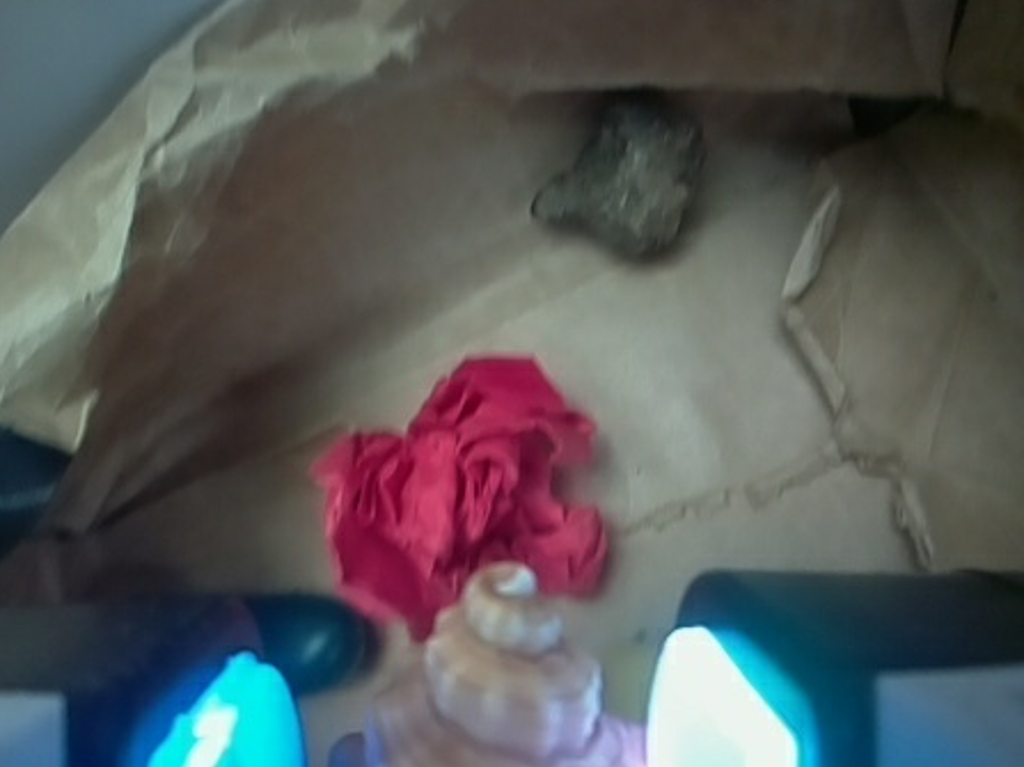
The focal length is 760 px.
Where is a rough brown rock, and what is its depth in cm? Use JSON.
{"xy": [624, 175], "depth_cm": 17.2}
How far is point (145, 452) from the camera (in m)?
0.205
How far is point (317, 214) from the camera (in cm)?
17.7
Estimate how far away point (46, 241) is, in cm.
12.4
